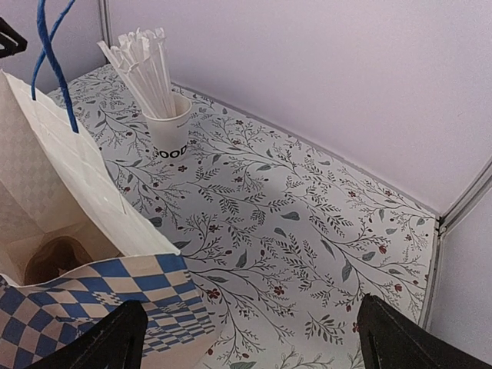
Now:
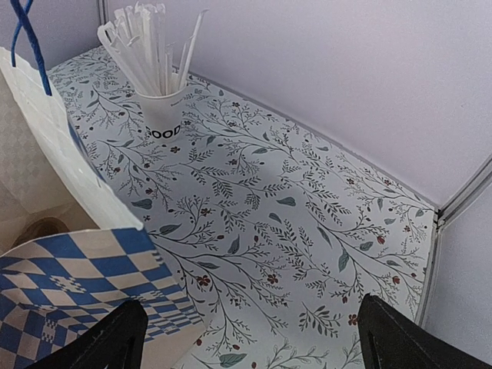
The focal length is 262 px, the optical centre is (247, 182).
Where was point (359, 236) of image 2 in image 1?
[361, 247]
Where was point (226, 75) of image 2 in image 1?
[229, 93]
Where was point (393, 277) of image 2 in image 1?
[396, 285]
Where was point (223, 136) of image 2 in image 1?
[228, 154]
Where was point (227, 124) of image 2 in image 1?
[231, 142]
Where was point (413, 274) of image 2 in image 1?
[415, 282]
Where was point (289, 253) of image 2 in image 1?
[294, 265]
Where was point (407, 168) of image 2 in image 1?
[407, 178]
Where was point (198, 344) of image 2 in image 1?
[210, 353]
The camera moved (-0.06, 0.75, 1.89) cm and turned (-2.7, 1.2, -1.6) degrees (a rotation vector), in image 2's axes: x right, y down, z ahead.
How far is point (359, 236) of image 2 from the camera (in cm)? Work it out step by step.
Match in image 1: (361, 247)
Lens distortion: too large to triangulate
Depth by eye ≈ 39.0 cm
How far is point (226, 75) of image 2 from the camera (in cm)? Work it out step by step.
Match in image 1: (229, 93)
Lens distortion: too large to triangulate
Depth by eye ≈ 62.2 cm
